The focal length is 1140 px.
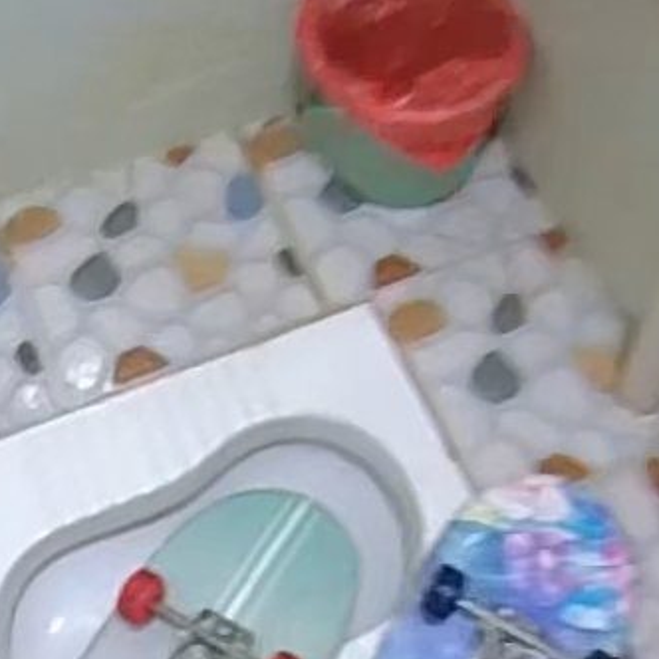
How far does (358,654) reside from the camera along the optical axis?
42.35 inches

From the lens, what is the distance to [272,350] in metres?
1.219

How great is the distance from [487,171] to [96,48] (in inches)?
17.96

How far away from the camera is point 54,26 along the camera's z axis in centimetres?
115.4

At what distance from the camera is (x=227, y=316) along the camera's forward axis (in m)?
1.242

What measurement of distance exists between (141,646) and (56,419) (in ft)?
0.861

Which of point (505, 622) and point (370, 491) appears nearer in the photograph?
point (505, 622)

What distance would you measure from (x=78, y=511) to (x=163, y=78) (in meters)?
0.488

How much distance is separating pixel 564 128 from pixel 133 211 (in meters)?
0.495

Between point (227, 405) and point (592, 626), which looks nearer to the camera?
point (592, 626)

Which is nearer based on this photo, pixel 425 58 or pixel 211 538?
pixel 211 538

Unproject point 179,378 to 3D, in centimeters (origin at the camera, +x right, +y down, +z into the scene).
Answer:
(-15.9, 5.2, 120.6)

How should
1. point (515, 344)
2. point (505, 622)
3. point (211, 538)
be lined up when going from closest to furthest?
point (505, 622) → point (211, 538) → point (515, 344)

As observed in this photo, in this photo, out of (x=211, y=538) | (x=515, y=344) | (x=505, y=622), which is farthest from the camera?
(x=515, y=344)

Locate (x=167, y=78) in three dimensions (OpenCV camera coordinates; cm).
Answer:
(-18.2, -28.3, 127.5)

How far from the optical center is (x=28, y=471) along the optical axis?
44.83 inches

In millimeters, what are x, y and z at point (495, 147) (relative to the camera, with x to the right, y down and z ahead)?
(194, -213, 1330)

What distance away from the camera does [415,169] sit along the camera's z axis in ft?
4.262

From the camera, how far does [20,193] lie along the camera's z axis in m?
1.274

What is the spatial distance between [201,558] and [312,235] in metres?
0.389

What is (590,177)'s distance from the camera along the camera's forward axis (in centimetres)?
123.4

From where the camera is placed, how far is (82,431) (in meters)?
1.168

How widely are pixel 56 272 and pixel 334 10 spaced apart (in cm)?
42.0
